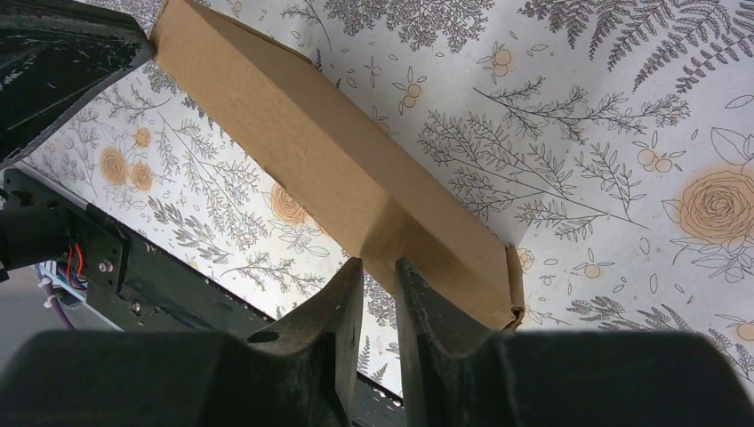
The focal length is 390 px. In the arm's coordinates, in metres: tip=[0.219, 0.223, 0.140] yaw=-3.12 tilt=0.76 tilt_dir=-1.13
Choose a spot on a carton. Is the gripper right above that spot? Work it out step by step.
Carton: pixel (319, 151)
Going straight down, the gripper lands at: (380, 263)
Gap right in the picture ≈ -0.025 m
Gap up in the picture ≈ 0.043 m
Picture right, in the arm's axes = (cos(yaw), sin(yaw)) = (cos(-3.12), sin(-3.12)) = (-1.000, -0.022)
Picture up, in the arm's axes = (-sin(yaw), cos(yaw)) = (0.022, -1.000)
Move = gap right × picture right + gap up × picture up = -0.025 × (-1.000, -0.022) + 0.043 × (0.022, -1.000) = (0.026, -0.042) m
Goal = tip + move = (0.219, 0.223) + (0.026, -0.042) = (0.245, 0.181) m
Length of the move = √(0.026² + (-0.042)²) = 0.049 m
Lined up (within 0.02 m)? 0.049 ≥ 0.02, so no
